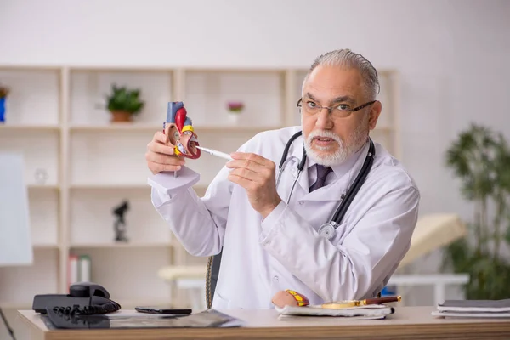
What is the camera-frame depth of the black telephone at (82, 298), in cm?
226.1
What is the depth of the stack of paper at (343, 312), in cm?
218.2
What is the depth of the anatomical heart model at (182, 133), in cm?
251.2
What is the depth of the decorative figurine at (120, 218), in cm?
606.8
